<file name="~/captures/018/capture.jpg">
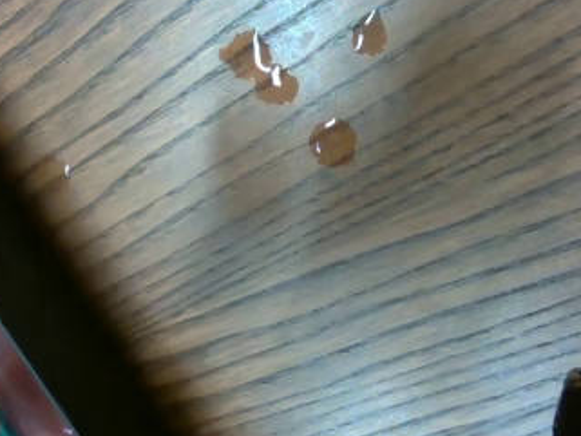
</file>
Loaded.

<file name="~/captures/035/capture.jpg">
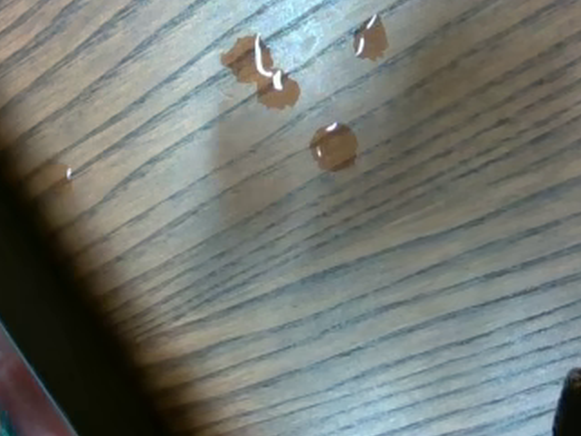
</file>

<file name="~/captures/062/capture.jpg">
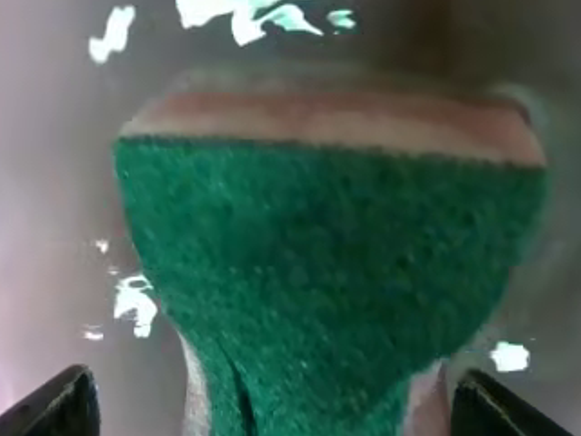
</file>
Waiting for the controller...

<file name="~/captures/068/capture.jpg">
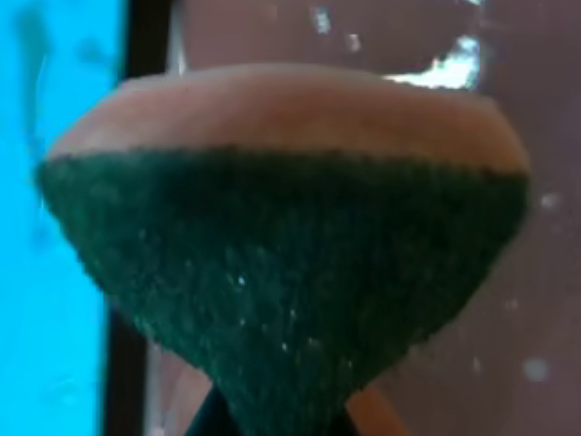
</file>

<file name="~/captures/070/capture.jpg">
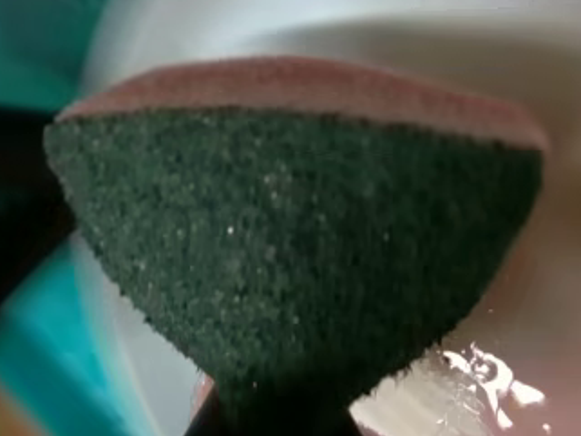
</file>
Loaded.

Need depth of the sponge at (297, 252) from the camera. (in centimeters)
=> approx. 6.7 centimeters
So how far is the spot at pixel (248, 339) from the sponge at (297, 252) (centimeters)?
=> approx. 1.2 centimeters
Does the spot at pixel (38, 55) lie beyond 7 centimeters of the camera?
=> yep
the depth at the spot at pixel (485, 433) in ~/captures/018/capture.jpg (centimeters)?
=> approx. 19.1 centimeters
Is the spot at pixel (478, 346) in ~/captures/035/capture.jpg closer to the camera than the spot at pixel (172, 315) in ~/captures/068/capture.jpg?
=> nope
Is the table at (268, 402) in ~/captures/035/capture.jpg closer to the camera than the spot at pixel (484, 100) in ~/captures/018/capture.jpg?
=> nope
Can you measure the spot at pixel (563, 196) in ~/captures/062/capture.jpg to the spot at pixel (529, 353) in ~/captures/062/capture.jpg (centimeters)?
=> approx. 3.1 centimeters
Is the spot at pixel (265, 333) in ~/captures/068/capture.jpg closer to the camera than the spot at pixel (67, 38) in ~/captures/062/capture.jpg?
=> yep
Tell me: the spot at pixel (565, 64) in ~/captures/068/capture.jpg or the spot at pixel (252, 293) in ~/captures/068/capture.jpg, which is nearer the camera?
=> the spot at pixel (252, 293) in ~/captures/068/capture.jpg
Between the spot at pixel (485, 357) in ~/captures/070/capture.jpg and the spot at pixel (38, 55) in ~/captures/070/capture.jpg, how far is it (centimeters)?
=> approx. 13.2 centimeters
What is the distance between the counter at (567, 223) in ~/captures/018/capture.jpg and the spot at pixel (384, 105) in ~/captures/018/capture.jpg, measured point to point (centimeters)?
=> approx. 6.0 centimeters
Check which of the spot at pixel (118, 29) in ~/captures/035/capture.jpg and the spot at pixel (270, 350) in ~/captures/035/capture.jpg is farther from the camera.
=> the spot at pixel (270, 350) in ~/captures/035/capture.jpg
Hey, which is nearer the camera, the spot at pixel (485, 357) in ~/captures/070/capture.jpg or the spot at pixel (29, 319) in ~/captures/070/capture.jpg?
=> the spot at pixel (485, 357) in ~/captures/070/capture.jpg
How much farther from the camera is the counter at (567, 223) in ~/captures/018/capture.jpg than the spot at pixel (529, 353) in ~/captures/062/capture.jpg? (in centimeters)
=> 5.8 centimeters
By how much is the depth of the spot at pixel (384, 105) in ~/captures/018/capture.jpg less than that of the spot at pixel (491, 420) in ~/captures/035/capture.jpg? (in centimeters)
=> 2.7 centimeters
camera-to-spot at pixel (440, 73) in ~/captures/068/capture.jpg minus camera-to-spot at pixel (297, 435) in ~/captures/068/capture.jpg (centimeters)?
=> approx. 15.1 centimeters
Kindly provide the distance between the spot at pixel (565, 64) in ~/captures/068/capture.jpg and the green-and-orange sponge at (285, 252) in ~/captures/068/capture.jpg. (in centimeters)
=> approx. 19.4 centimeters
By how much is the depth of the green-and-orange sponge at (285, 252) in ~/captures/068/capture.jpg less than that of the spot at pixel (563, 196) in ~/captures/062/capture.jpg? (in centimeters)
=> 3.1 centimeters
